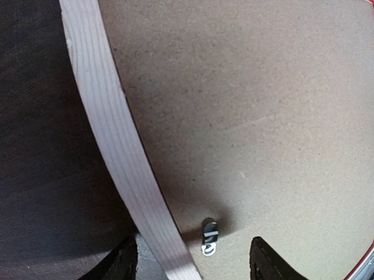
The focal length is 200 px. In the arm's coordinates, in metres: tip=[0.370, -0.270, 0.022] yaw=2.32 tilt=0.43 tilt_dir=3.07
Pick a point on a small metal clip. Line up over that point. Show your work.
Small metal clip: at (210, 234)
Where the gripper would land: (186, 231)
Gap right in the picture ≈ 0.015 m
Gap up in the picture ≈ -0.004 m
Picture right, in the arm's axes = (cos(yaw), sin(yaw)) = (cos(2.32), sin(2.32)) = (-0.681, 0.732)
Picture up, in the arm's axes = (-sin(yaw), cos(yaw)) = (-0.732, -0.681)
Move = gap right × picture right + gap up × picture up = 0.015 × (-0.681, 0.732) + (-0.004) × (-0.732, -0.681) = (-0.007, 0.014) m
Goal = tip + move = (0.370, -0.270) + (-0.007, 0.014) = (0.363, -0.256) m
Length of the move = √((-0.007)² + 0.014²) = 0.016 m
Lined up before moving (within 0.02 m)? 0.016 < 0.02, so yes
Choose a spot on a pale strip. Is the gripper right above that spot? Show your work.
Pale strip: at (112, 129)
Where the gripper would land: (186, 231)
Gap right in the picture ≈ -0.036 m
Gap up in the picture ≈ 0.062 m
Picture right, in the arm's axes = (cos(yaw), sin(yaw)) = (cos(2.32), sin(2.32)) = (-0.681, 0.732)
Picture up, in the arm's axes = (-sin(yaw), cos(yaw)) = (-0.732, -0.681)
Move = gap right × picture right + gap up × picture up = -0.036 × (-0.681, 0.732) + 0.062 × (-0.732, -0.681) = (-0.021, -0.069) m
Goal = tip + move = (0.370, -0.270) + (-0.021, -0.069) = (0.349, -0.339) m
Length of the move = √((-0.021)² + (-0.069)²) = 0.072 m
Lined up (within 0.02 m)? 0.072 ≥ 0.02, so no
